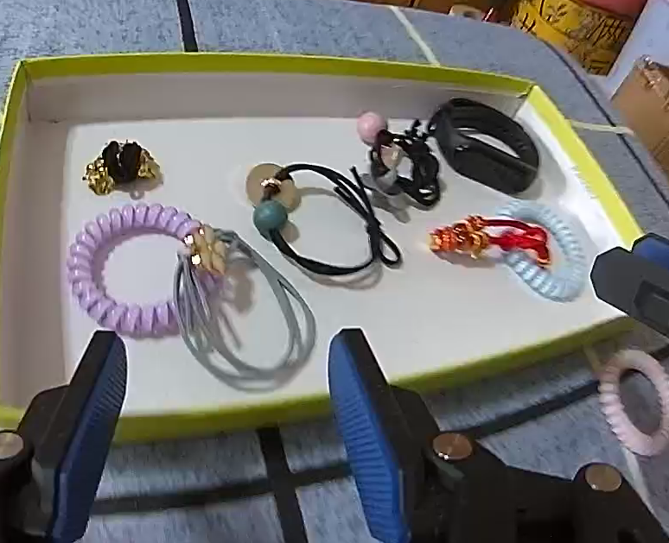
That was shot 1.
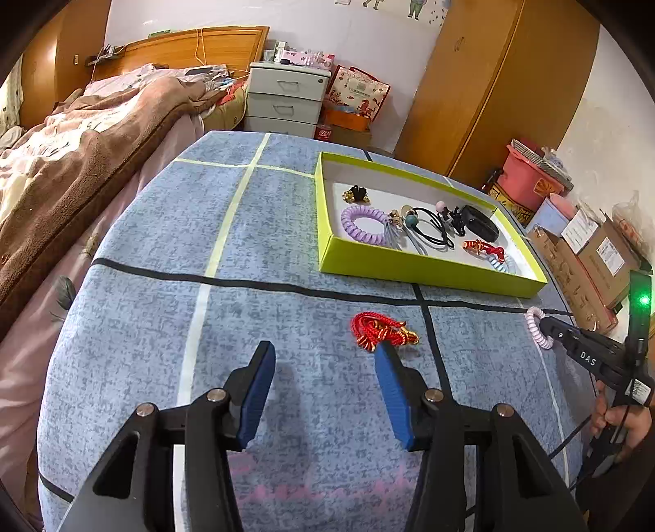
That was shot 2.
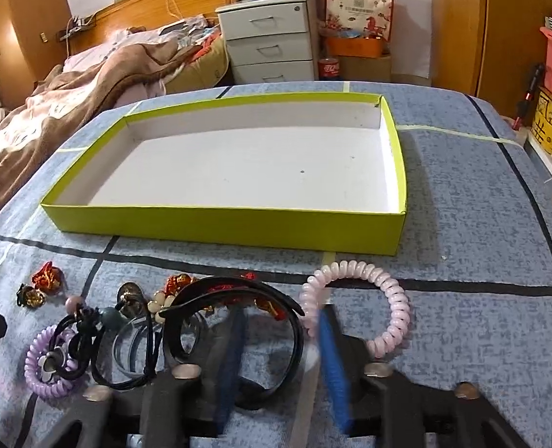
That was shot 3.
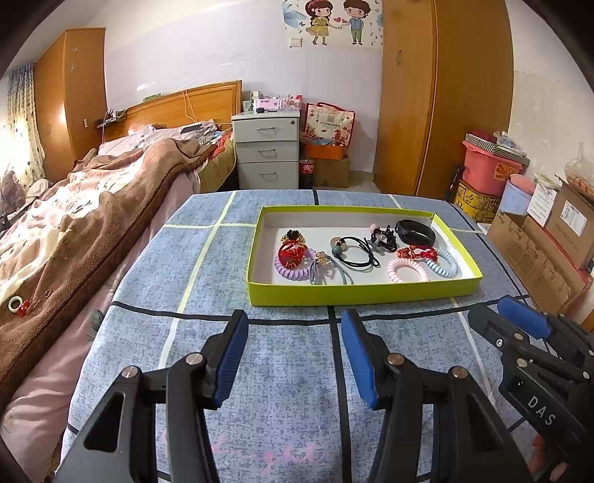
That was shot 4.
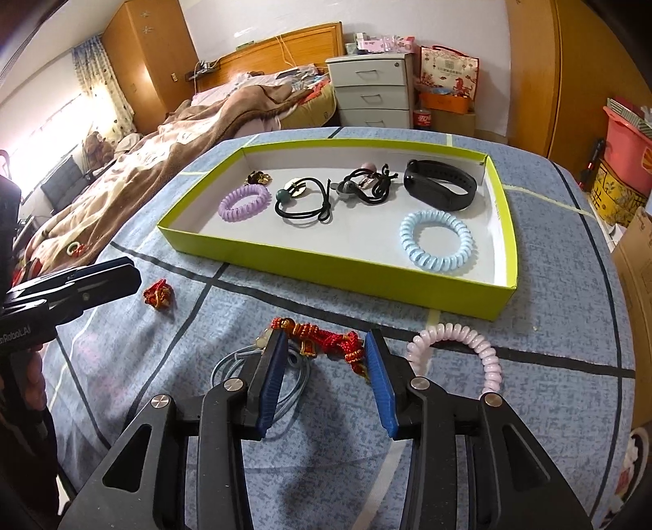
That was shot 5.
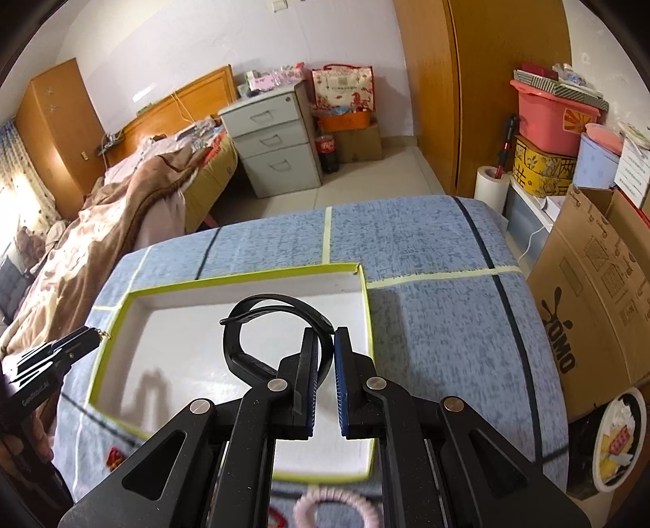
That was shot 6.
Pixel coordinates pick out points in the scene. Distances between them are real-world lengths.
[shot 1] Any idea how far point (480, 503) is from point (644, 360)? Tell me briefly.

Somewhere around 20.2 cm.

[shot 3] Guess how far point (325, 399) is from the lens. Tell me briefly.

It's 11.2 cm away.

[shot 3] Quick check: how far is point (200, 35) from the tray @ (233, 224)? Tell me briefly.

~152.0 cm

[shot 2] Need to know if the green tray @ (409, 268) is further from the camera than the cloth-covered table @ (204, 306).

Yes.

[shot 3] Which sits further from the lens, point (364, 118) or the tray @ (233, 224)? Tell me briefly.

Point (364, 118) is further.

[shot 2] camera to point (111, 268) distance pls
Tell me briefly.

The camera is 13.2 cm from point (111, 268).

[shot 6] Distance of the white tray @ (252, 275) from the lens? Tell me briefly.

Estimated at 20.8 cm.

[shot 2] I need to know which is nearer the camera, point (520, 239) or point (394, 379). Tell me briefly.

Point (394, 379) is closer.

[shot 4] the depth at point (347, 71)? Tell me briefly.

125.0 cm, roughly.

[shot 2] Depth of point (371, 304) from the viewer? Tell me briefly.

It's roughly 17.3 cm from the lens.

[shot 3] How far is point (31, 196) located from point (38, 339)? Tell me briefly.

approx 23.5 cm

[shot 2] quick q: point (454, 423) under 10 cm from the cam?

Yes.

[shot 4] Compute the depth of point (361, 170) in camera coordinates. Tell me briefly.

It's roughly 176.3 cm from the lens.

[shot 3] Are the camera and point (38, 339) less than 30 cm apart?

Yes.

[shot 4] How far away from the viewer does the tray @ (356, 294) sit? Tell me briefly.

21.1 cm or so.

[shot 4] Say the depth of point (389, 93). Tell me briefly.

That's 114.6 cm.

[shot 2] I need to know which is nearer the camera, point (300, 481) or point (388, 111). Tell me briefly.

I'd say point (300, 481).

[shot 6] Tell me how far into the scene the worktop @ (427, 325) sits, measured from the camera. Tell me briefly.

I'd say 17.4 cm.

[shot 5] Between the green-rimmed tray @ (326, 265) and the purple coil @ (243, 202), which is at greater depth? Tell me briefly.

The purple coil is further away.

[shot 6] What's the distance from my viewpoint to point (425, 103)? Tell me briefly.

Somewhere near 92.1 cm.

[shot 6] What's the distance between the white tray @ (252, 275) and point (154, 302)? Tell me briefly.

They're about 14.6 cm apart.

